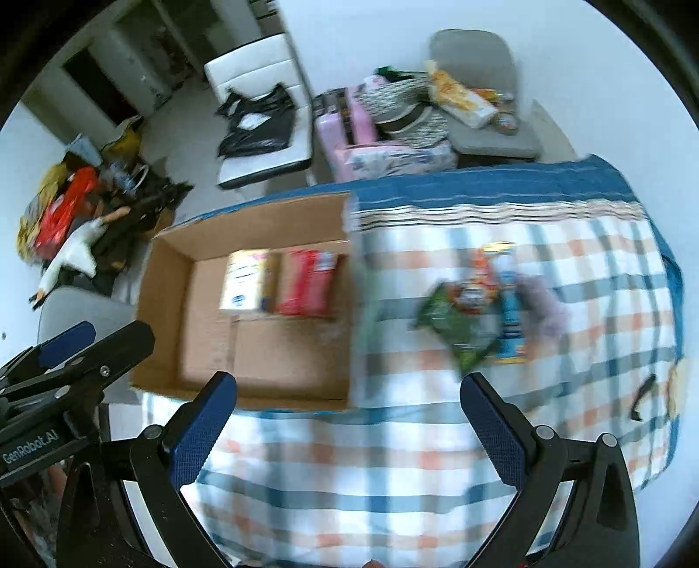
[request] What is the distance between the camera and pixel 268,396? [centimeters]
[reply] It's roughly 35.9 centimeters from the lens.
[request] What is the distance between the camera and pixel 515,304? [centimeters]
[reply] It's roughly 32.4 centimeters from the lens.
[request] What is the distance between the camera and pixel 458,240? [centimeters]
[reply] It's roughly 38.2 centimeters from the lens.
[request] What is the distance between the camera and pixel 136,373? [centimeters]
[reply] It's roughly 30.3 centimeters from the lens.
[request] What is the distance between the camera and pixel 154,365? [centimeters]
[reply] It's roughly 34.7 centimeters from the lens.
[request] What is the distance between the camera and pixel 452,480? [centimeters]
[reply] It's roughly 27.9 centimeters from the lens.
